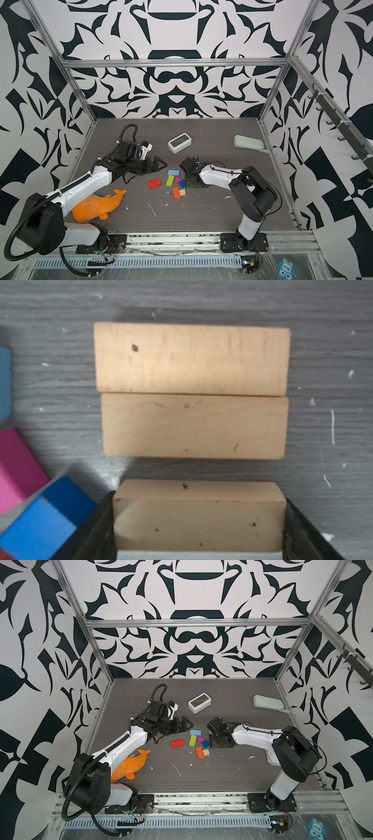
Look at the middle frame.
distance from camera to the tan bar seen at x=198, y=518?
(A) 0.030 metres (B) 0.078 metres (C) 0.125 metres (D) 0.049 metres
B
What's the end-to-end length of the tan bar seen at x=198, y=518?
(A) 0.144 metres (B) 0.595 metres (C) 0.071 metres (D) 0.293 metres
C
